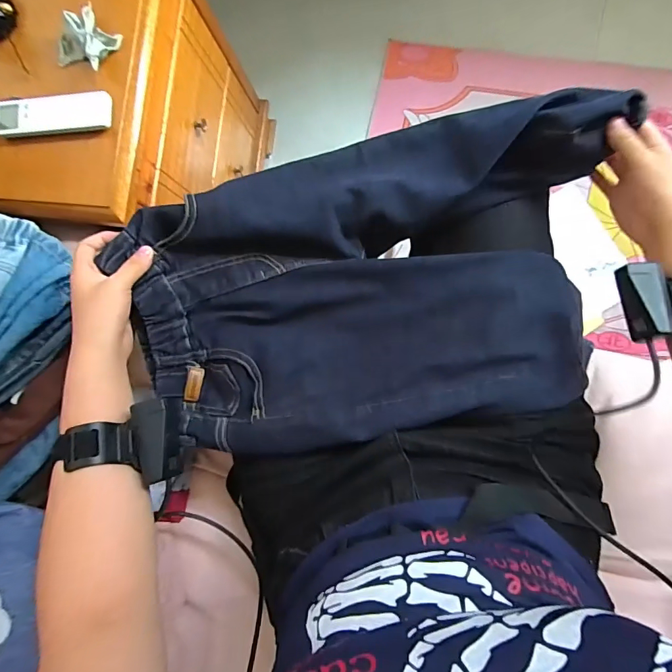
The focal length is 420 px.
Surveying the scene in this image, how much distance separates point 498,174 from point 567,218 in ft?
2.324

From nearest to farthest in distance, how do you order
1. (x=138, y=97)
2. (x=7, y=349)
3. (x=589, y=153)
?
(x=589, y=153) < (x=7, y=349) < (x=138, y=97)

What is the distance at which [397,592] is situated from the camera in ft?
0.928

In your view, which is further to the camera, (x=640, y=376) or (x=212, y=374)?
(x=640, y=376)

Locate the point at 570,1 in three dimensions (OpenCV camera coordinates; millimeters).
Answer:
(524, -747, 921)

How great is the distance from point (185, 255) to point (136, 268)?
56 mm

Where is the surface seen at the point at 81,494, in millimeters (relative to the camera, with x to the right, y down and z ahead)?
(-203, 126, 338)

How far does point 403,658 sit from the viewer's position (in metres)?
0.211

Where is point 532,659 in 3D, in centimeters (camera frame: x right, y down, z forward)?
(9.0, 14.8, 19.6)

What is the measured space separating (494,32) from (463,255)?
35.89 inches

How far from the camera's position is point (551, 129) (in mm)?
402

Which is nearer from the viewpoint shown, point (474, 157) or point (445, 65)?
point (474, 157)

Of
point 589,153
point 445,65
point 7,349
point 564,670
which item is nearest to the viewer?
point 564,670

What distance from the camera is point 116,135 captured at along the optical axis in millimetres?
566

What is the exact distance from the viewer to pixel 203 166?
80.0 cm

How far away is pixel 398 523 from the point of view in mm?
355

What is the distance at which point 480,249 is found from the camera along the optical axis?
52.0 centimetres

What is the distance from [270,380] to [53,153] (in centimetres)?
47.6

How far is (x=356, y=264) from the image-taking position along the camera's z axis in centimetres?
45.9

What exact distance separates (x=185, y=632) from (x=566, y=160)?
2.461 feet

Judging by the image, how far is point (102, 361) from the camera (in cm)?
37.6

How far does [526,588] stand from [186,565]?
0.462 meters
